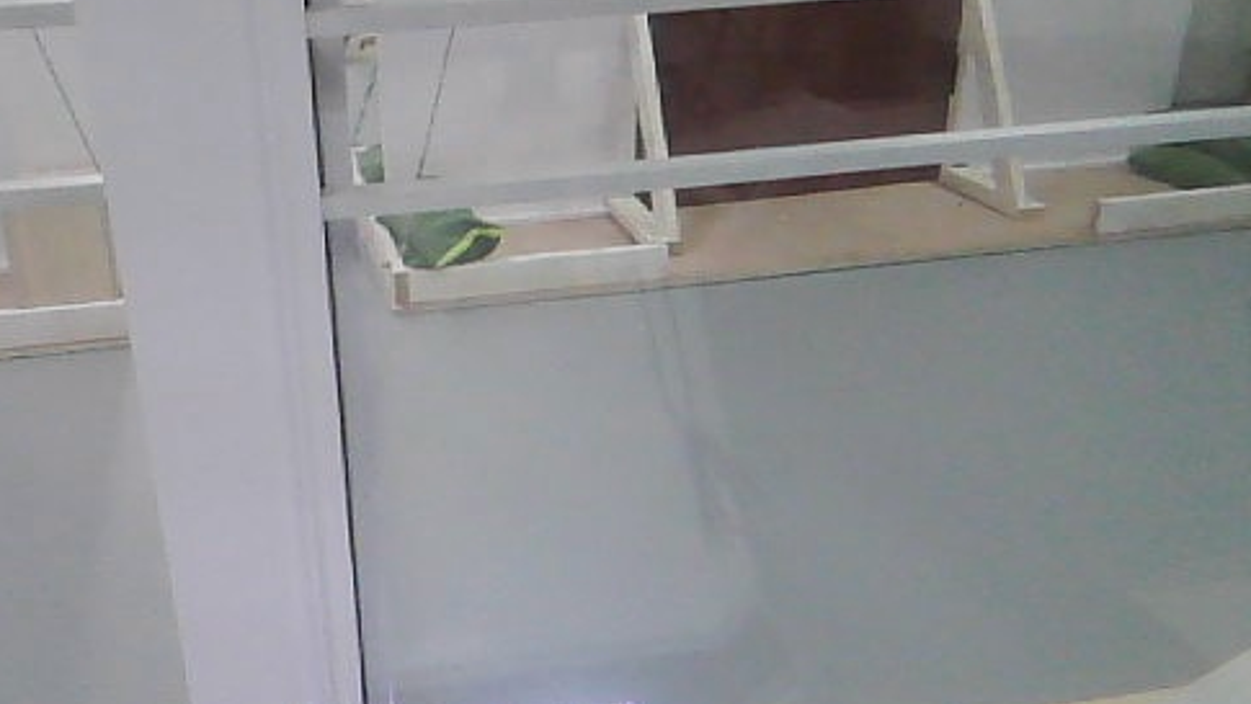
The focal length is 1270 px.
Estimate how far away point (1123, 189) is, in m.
0.557
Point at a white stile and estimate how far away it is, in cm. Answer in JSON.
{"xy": [217, 382], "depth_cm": 50.2}
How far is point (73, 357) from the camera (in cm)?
51.4
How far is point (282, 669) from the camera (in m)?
0.574
